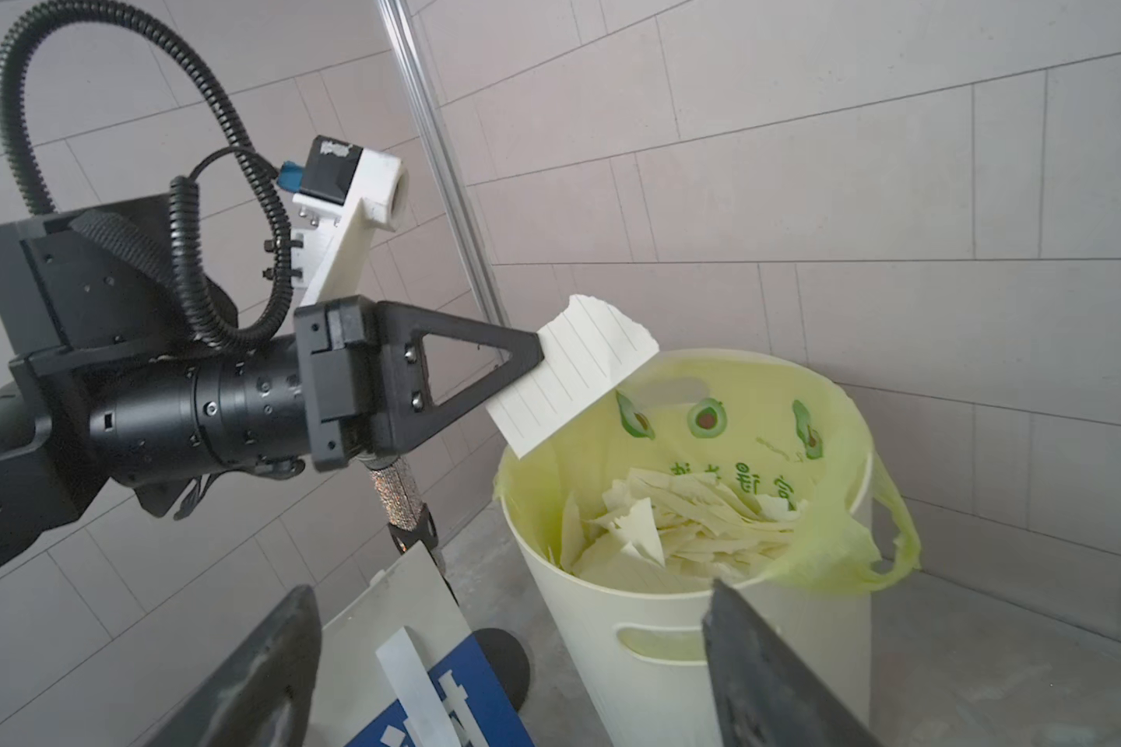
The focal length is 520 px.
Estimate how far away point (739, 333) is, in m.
0.592
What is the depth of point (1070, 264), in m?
0.381
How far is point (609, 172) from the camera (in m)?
0.627
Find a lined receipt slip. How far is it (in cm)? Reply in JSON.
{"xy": [597, 345], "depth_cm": 26.2}
